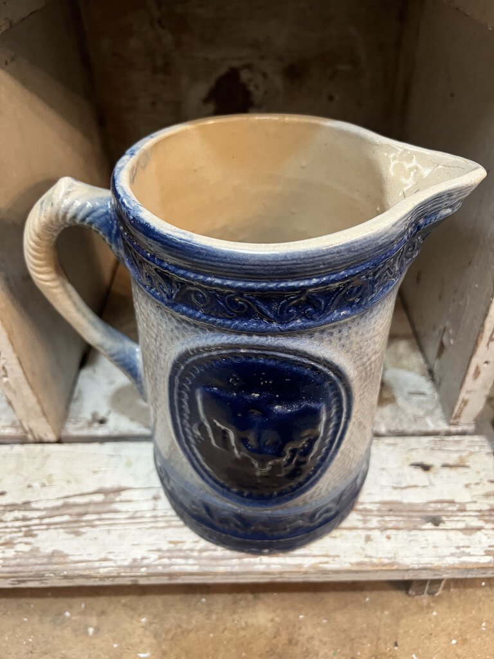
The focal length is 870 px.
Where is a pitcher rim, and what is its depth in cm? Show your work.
Pixel: (291, 247)
Endpoints: (117, 202), (484, 176)
Apparent size = sqrt((484 - 117)^2 + (202 - 176)^2) = 368 px
Physical size ≈ 16.6 cm
Depth = focal length * physical size / apparent size = 870 * 16.6 / 368 = 39.2 cm
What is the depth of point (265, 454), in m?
0.449
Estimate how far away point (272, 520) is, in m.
0.495
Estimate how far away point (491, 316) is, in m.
0.514
